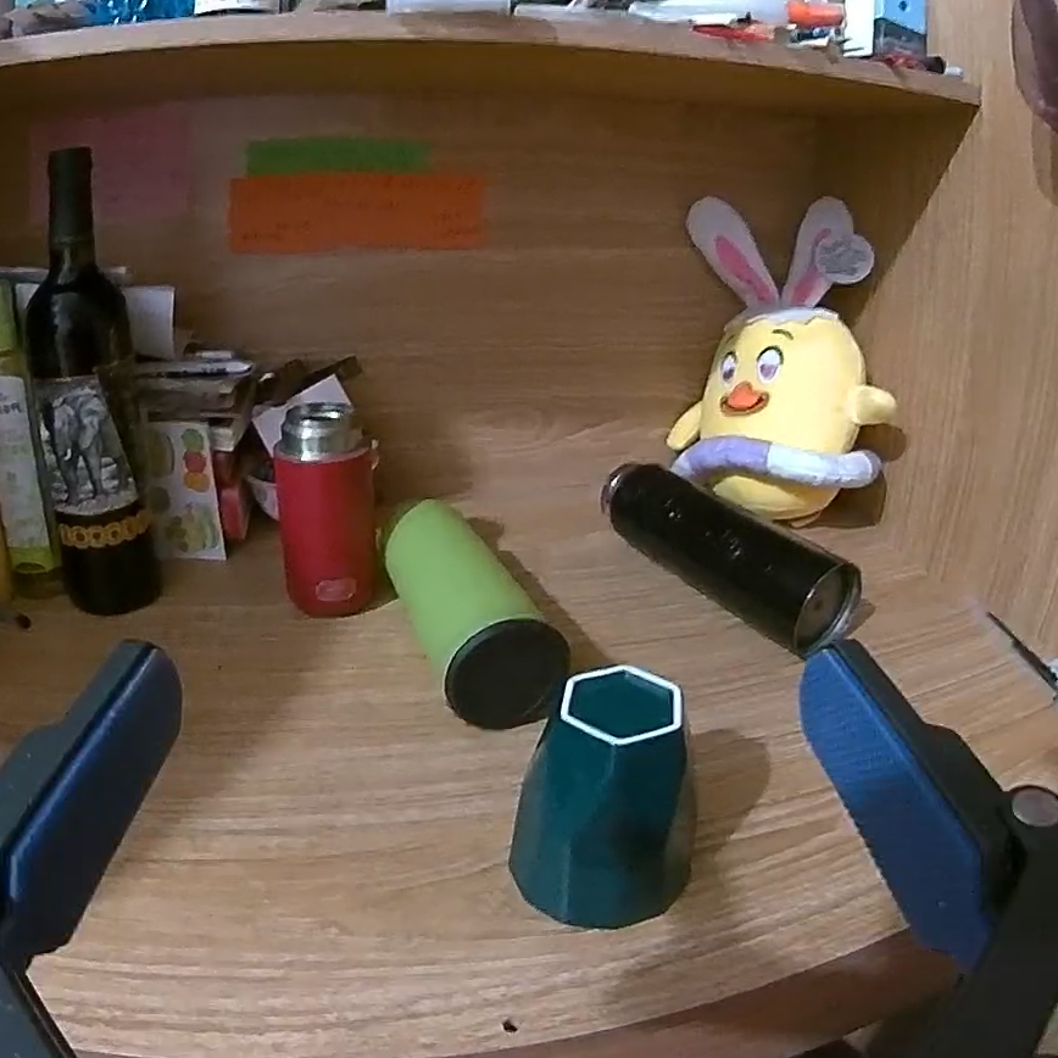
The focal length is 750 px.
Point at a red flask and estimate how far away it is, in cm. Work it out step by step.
Pixel: (321, 512)
Opposite edges: (318, 401), (337, 617)
Size in pixels = √((337 − 318)² + (617 − 401)²) = 217 px
Real size ≈ 13.6 cm
Distance from the camera = focal length × real size ÷ size in pixels = 750 × 13.6 ÷ 217 = 47.0 cm
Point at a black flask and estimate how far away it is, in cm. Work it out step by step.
Pixel: (730, 556)
Opposite edges: (705, 598), (749, 514)
Size in pixels = √((749 − 705)² + (598 − 514)²) = 95 px
Real size ≈ 6.0 cm
Distance from the camera = focal length × real size ÷ size in pixels = 750 × 6.0 ÷ 95 = 47.4 cm
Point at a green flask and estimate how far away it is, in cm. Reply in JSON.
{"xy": [475, 616], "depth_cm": 35.6}
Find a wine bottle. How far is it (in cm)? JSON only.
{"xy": [84, 401], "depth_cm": 39.5}
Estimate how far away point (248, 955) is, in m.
0.220
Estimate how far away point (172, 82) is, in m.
0.433
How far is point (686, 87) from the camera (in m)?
0.503
